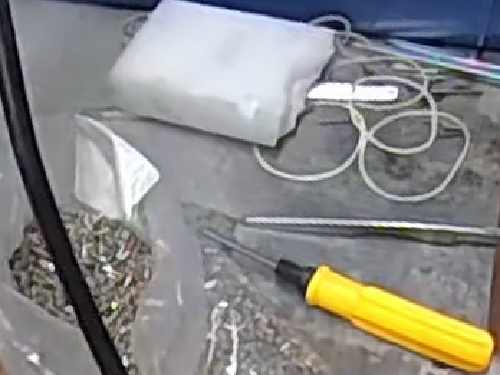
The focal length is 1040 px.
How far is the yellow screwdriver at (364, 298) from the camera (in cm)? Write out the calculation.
Edge pixels: (206, 237), (493, 354)
Actual span parallel to the image plane ≈ 11.5 cm
Span in the image = √((493 − 206)² + (354 − 237)²) = 310 px
Depth = focal length × actual span / span in the image = 1040 × 11.5 / 310 = 38.6 cm
